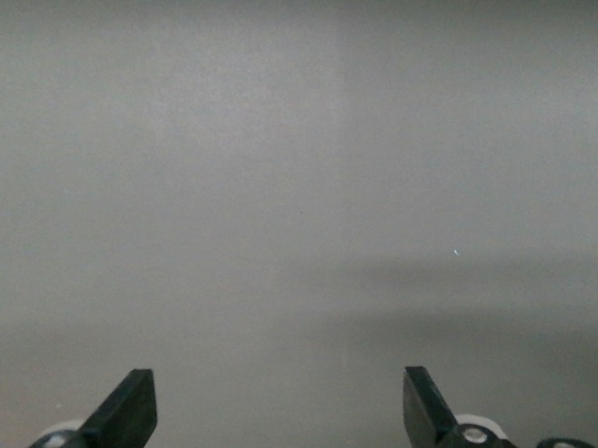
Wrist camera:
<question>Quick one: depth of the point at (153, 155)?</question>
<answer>510 mm.</answer>
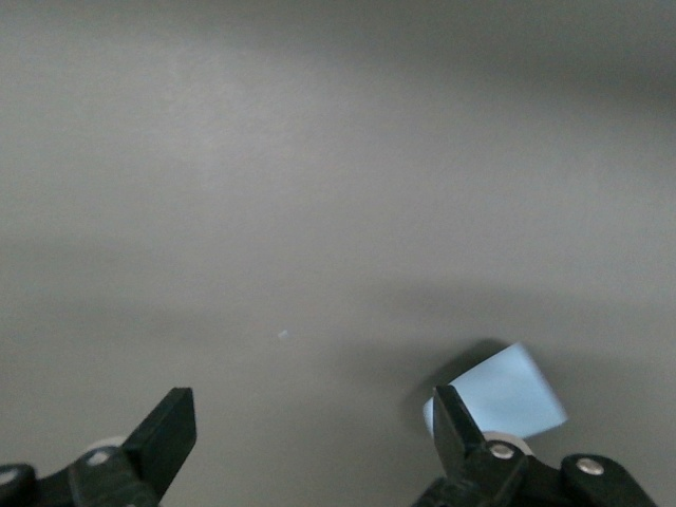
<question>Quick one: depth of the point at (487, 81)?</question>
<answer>371 mm.</answer>
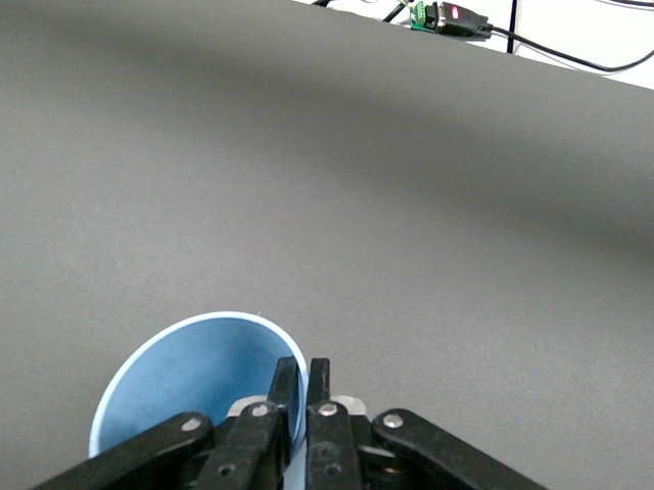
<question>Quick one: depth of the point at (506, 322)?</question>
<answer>298 mm.</answer>
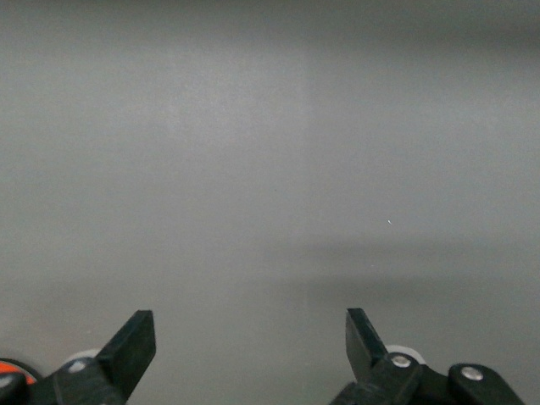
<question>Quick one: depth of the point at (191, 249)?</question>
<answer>548 mm.</answer>
